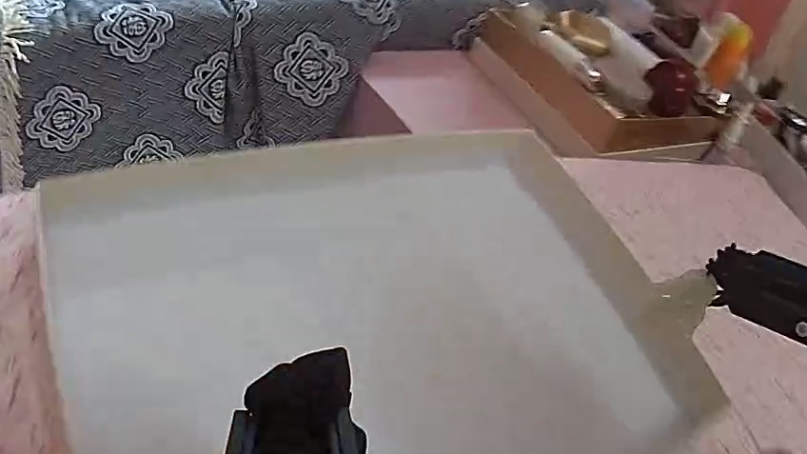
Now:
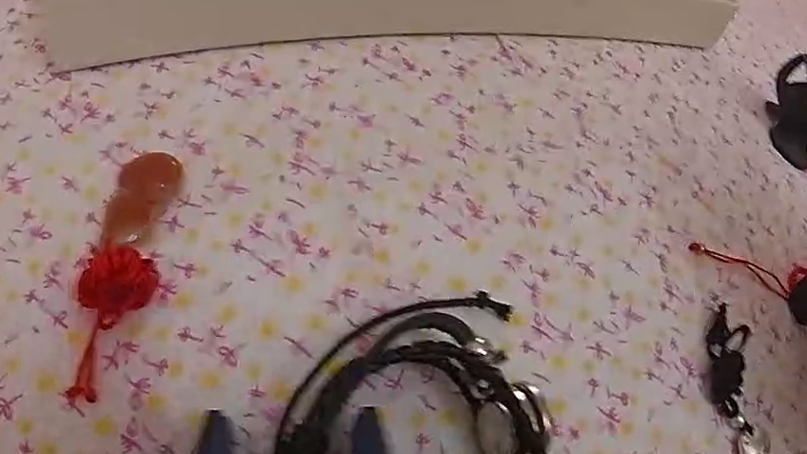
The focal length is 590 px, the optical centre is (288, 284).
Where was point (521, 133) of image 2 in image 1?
out of view
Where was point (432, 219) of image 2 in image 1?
out of view
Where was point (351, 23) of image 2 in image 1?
out of view
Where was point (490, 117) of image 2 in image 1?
out of view
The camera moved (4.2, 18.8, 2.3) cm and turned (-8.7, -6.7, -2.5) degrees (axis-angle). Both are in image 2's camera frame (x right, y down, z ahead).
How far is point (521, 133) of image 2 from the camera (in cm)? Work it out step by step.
In image 1: out of view, so can't triangulate
Estimated depth: about 18.6 cm
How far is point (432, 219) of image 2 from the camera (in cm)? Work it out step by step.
In image 1: out of view, so can't triangulate
Estimated depth: about 16.3 cm
